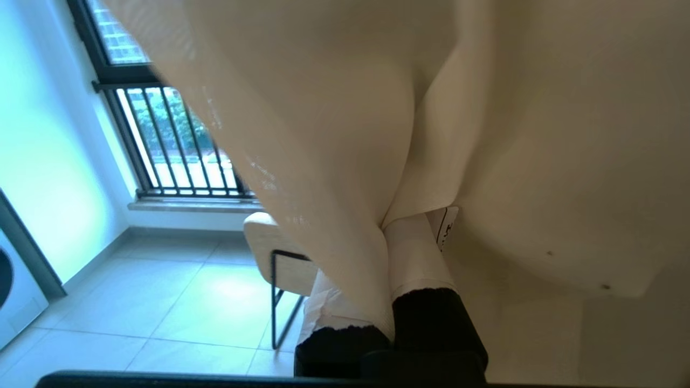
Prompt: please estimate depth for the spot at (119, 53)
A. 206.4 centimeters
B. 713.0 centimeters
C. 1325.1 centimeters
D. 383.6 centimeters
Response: A

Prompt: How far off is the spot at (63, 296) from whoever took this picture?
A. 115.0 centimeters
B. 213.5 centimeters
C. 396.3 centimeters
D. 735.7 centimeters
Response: B

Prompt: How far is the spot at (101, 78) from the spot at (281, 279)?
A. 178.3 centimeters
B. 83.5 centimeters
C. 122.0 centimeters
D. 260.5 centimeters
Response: A

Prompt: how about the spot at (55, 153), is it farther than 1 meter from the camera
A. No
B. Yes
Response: B

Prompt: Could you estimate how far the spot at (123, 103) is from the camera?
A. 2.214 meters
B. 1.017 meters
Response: A

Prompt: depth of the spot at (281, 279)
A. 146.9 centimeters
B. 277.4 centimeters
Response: A

